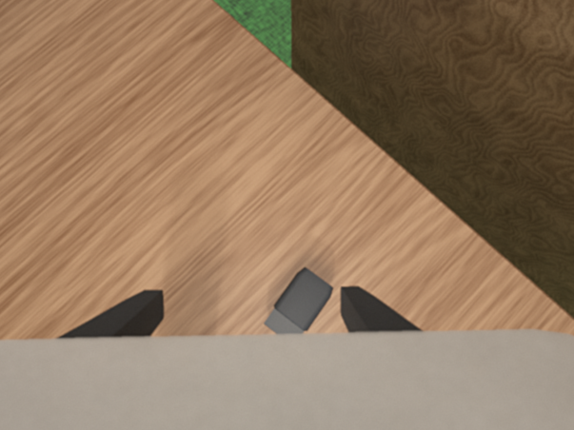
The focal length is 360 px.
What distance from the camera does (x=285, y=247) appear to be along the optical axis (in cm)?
24.6

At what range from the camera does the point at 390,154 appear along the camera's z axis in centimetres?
94.5

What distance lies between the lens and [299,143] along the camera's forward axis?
26.2 centimetres

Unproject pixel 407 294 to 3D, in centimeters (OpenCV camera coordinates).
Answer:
(7.9, 5.2, 23.9)

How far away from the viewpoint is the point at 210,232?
0.818 feet

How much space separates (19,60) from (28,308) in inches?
7.50

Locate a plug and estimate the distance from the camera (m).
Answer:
[299, 303], 0.228 m

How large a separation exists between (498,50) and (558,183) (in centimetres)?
24.7

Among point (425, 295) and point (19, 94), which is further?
point (19, 94)

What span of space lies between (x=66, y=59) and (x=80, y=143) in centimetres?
7.2

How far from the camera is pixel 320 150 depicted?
0.260 meters

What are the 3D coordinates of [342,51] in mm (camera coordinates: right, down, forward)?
(117, -346, 770)

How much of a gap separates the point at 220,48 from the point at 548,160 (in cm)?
54.7

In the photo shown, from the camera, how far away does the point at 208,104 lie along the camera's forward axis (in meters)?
0.269

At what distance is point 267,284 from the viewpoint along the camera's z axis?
9.50 inches

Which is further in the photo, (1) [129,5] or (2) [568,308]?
(2) [568,308]

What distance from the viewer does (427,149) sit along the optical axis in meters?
0.801

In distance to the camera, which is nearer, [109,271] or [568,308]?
[109,271]
